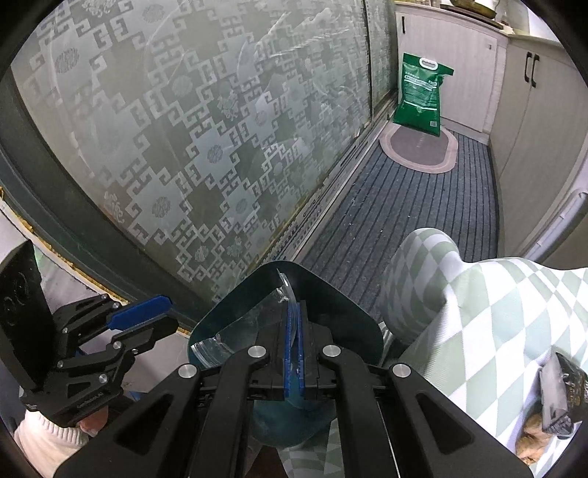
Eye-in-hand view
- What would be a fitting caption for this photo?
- A robot gripper holds a clear plastic item over an open bin beside a table with a checked cloth.
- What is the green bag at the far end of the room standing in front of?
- A white cabinet door
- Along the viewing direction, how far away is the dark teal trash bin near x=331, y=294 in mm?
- Roughly 308 mm from the viewpoint.
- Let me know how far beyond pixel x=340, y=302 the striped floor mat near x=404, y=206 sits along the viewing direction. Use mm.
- Looks like 396 mm.
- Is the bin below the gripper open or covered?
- The bin is open, with no lid covering it.
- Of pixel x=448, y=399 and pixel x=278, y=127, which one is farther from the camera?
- pixel x=278, y=127
